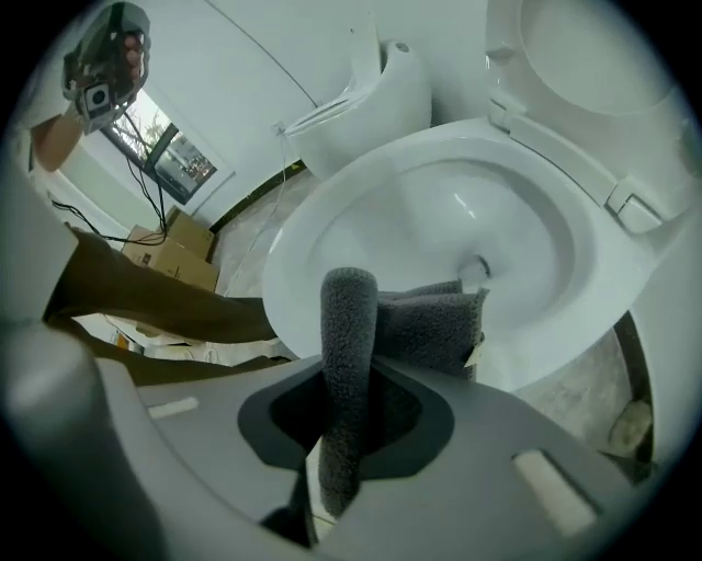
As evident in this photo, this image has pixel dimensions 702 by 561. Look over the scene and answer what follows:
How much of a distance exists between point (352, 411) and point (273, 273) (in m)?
0.163

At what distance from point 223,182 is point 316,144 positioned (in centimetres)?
111.2

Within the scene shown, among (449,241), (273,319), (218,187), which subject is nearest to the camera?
(273,319)

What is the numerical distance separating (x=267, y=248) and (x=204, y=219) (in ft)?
3.365

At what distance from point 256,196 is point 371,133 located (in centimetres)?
116.0

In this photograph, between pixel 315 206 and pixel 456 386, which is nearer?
pixel 456 386

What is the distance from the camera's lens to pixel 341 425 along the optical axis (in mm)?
80

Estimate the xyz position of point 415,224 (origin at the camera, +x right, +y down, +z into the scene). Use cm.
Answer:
(12.4, -10.7, 31.2)

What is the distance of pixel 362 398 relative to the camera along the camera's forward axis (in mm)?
84

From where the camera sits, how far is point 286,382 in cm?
6.7

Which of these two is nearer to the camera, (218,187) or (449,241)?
(449,241)

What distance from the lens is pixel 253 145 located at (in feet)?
3.120

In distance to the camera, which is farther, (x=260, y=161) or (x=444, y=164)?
(x=260, y=161)

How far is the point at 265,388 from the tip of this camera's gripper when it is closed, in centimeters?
5.7

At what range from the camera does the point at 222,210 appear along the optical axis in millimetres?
1217

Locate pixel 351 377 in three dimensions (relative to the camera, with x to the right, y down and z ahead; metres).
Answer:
(-0.001, 0.055, 0.082)

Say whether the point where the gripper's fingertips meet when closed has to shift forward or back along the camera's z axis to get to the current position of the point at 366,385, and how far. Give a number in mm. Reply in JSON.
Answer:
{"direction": "back", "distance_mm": 21}

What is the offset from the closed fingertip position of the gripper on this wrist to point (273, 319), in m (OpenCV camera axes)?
(-0.075, -0.009, 0.051)

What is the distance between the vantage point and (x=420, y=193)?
11.24 inches

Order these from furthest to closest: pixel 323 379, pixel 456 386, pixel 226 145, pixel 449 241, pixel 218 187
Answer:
pixel 218 187, pixel 226 145, pixel 449 241, pixel 323 379, pixel 456 386

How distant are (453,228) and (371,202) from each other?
0.636 feet

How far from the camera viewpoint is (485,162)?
0.199 m

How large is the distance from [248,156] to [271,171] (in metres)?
0.225

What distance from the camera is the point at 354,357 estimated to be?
8.3cm

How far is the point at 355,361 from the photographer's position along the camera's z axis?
0.083 meters

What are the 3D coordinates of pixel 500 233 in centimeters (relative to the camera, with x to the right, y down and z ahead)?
(30.4, -8.9, 26.9)

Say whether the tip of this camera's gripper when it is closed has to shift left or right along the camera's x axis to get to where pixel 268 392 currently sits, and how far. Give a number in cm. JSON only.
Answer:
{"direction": "left", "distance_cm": 2.9}
